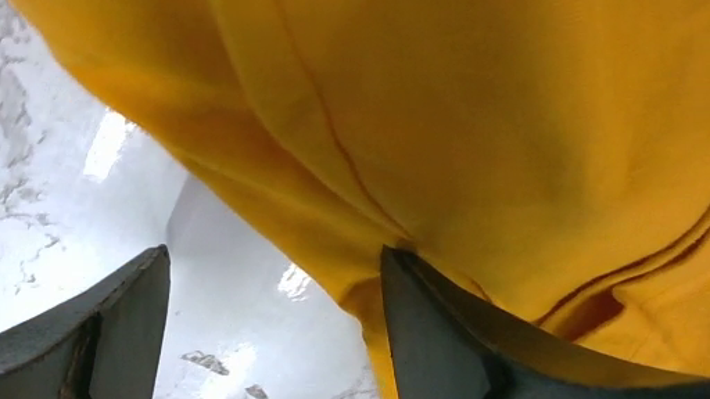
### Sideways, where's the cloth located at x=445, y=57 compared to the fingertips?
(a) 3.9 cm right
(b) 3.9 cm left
a

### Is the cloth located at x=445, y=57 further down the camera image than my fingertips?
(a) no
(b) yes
a

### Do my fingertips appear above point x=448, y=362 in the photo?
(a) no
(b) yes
b

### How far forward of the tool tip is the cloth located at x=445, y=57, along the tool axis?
1.9 cm

